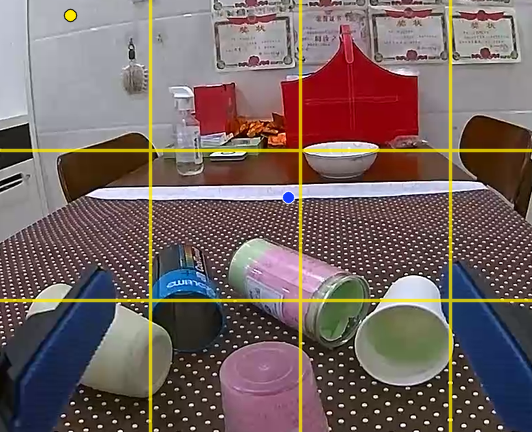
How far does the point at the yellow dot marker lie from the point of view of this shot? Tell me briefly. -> I'd say 55.0 inches.
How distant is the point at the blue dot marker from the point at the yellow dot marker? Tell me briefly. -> It comes to 49.7 inches.
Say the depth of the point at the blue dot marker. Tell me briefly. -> About 30.5 inches from the camera.
